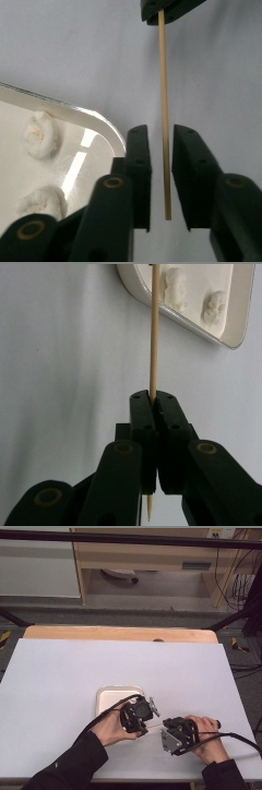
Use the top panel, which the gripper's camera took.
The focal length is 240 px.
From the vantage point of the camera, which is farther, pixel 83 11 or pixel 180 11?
pixel 83 11

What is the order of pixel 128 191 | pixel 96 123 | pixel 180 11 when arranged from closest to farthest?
1. pixel 128 191
2. pixel 180 11
3. pixel 96 123

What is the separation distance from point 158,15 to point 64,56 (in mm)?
70

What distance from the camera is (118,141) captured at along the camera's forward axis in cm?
12.8

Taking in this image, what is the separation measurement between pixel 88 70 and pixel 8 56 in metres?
0.051

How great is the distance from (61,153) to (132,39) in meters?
0.082

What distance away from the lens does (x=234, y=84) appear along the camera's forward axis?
5.65 inches

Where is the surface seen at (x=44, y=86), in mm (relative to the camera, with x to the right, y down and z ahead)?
(-53, -27, 146)

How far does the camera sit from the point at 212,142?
14.1 cm

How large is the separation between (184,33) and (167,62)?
22mm

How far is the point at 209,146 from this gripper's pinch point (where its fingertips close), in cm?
4.4

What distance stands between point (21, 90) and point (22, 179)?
52mm

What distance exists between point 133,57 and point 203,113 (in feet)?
0.181

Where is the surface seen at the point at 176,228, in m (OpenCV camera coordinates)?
(0.026, 0.057, 0.137)

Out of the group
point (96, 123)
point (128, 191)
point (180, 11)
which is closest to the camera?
point (128, 191)

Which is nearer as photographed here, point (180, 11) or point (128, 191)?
point (128, 191)

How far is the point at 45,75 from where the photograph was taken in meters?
0.147

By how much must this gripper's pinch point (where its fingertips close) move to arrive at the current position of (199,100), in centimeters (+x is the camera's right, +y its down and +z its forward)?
(3.0, -2.6, 3.0)

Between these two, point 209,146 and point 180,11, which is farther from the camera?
point 209,146

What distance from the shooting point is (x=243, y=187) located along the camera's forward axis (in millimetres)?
61

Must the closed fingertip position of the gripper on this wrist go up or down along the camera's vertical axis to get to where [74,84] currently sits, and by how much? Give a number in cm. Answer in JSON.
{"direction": "up", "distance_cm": 3.6}

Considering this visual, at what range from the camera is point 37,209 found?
0.418 ft

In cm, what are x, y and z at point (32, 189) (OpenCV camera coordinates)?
(-5.7, 3.4, 13.8)

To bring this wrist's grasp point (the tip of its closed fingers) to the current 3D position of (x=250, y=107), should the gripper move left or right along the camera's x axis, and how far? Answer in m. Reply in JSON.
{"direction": "right", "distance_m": 0.061}

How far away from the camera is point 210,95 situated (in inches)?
5.64

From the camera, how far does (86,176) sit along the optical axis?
13.8 cm

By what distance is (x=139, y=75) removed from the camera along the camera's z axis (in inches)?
5.72
